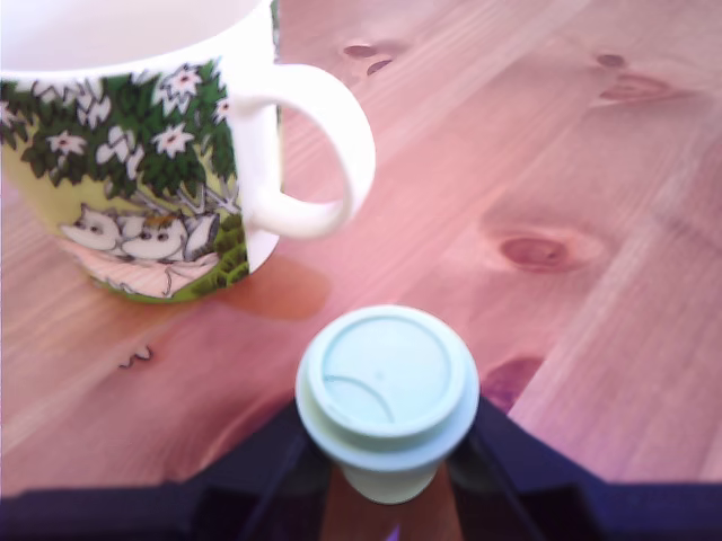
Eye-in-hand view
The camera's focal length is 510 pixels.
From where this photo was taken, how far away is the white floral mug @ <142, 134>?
10.8cm
